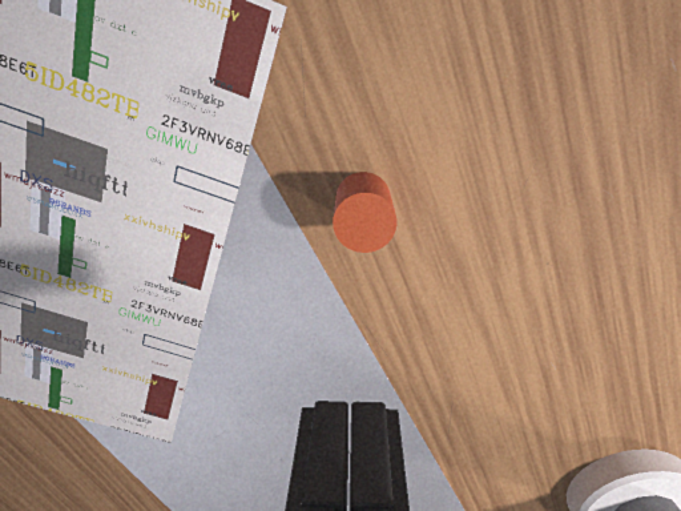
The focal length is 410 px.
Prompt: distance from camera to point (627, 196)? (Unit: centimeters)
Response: 21.7 cm

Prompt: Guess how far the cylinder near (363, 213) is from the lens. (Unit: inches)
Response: 7.3 in

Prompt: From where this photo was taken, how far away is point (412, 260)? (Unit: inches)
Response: 9.3 in

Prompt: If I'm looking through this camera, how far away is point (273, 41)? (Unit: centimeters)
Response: 18.9 cm

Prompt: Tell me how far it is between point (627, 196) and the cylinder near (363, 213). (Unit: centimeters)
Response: 14.4 cm

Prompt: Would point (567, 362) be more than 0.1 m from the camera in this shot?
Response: yep

